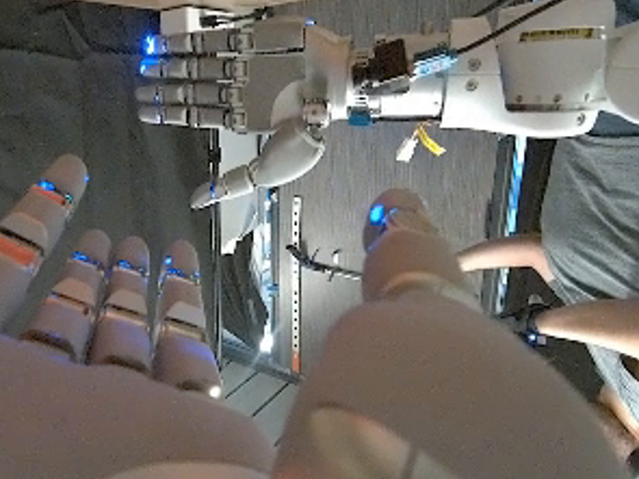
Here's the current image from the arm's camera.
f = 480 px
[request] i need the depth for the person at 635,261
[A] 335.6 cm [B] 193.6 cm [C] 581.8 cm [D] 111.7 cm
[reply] D
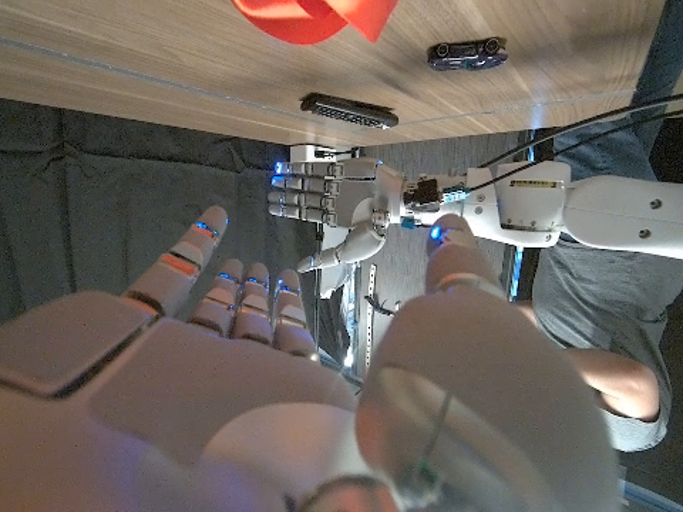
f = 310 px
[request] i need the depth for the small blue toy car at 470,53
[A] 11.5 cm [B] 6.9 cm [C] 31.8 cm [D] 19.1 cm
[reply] C
